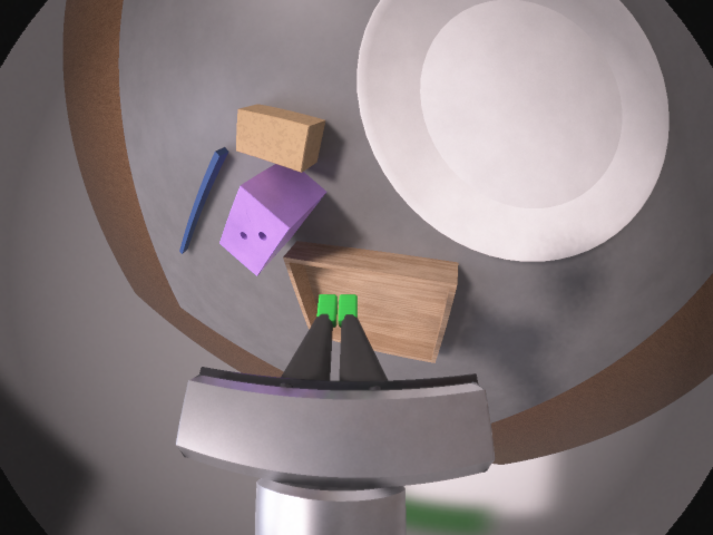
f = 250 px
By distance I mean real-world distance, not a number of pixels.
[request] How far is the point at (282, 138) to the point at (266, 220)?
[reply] 6 cm.
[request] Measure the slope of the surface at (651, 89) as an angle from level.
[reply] 24 deg.
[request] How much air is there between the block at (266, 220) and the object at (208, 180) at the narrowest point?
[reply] 6 cm.
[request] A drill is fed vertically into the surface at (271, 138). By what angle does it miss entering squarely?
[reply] 0 deg.
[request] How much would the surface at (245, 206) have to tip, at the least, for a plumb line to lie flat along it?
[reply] 90 deg.
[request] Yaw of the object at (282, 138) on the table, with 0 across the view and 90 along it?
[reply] 15 deg.
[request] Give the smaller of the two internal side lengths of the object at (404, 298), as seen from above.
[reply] 13 cm.
